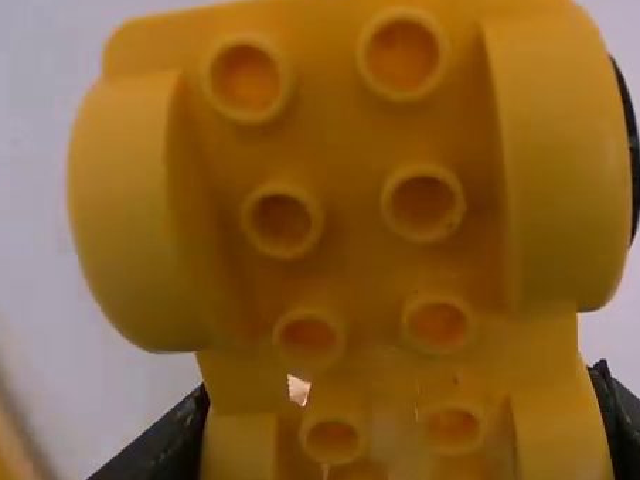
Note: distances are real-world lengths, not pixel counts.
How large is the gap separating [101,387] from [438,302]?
0.842 ft

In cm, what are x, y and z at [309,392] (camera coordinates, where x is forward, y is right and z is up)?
(8.1, -0.1, -2.2)

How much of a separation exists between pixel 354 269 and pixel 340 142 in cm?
1.7

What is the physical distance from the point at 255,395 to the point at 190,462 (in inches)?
0.54

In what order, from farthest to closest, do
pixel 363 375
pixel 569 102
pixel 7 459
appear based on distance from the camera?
1. pixel 7 459
2. pixel 363 375
3. pixel 569 102

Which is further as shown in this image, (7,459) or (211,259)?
(7,459)

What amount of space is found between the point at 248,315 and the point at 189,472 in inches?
1.05

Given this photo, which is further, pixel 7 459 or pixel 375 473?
pixel 7 459

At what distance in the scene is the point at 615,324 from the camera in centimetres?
22.5

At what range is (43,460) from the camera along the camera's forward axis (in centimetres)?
29.2

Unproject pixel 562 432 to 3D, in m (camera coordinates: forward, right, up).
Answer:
(0.072, 0.033, -0.026)

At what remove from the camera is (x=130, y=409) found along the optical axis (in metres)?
0.282

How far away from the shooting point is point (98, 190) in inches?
2.54

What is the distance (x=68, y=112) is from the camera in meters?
0.291

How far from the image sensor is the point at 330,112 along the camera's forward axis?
6.4 centimetres

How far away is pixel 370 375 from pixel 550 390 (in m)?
0.025

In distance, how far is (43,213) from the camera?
0.294 metres

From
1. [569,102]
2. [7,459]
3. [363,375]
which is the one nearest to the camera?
[569,102]

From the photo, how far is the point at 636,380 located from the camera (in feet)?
0.732

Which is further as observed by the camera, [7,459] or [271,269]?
[7,459]

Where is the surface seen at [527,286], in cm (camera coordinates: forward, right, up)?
(6.3, 2.4, -0.6)

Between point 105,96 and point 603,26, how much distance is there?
9.10 inches

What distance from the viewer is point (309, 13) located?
6.2 centimetres
